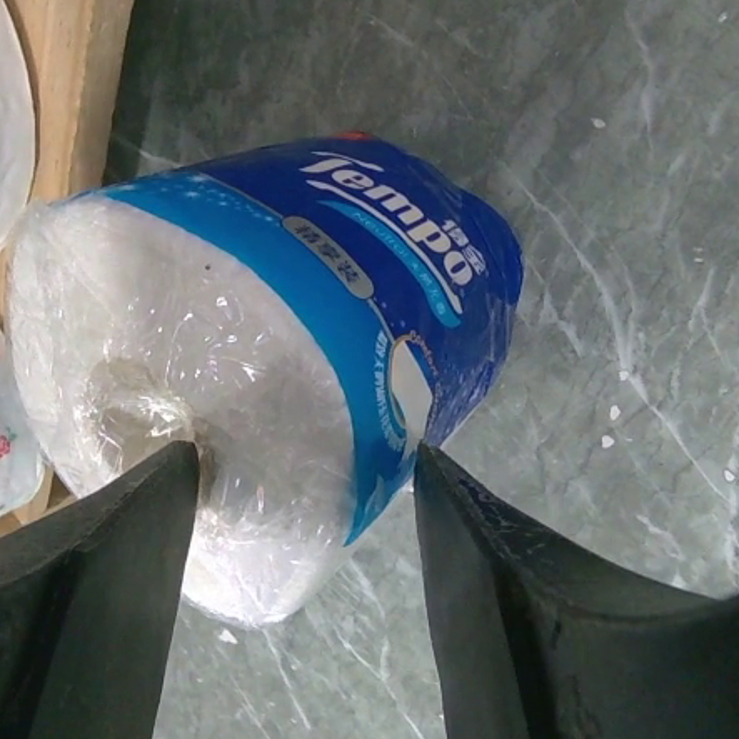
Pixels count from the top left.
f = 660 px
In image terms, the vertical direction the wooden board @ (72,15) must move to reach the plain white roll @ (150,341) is down.
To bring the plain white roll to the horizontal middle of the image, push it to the right.
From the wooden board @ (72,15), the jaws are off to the right as seen in the photo.
